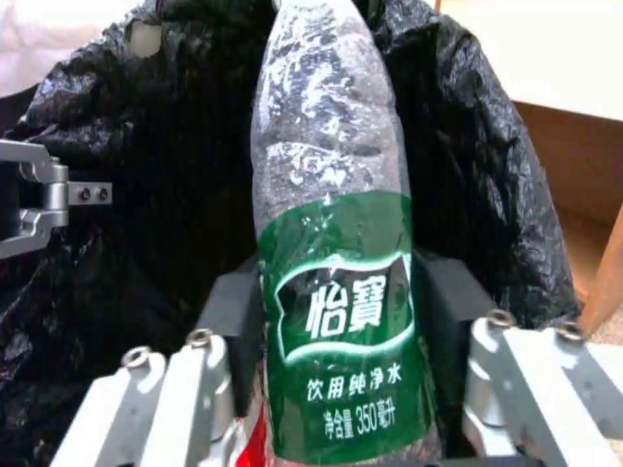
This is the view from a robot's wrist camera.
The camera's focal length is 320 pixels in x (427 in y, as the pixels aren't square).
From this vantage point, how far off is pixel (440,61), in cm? 15.6 cm
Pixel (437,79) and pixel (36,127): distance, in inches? 8.1 in
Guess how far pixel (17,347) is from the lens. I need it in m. 0.174 m
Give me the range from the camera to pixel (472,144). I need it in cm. 15.3 cm
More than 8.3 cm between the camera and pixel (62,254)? Yes
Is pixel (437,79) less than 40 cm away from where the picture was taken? Yes
